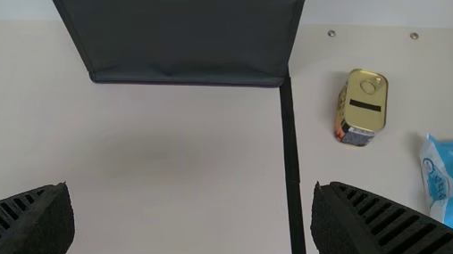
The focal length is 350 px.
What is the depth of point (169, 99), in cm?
52.5
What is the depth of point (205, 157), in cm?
48.6
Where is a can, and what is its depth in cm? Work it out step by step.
Position in the image: (363, 99)
Edges: (356, 145), (368, 70)
Apparent size = sqrt((368 - 356)^2 + (145 - 70)^2) = 76 px
Physical size ≈ 10.9 cm
Depth = focal length * physical size / apparent size = 350 * 10.9 / 76 = 50.2 cm
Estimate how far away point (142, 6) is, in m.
0.412
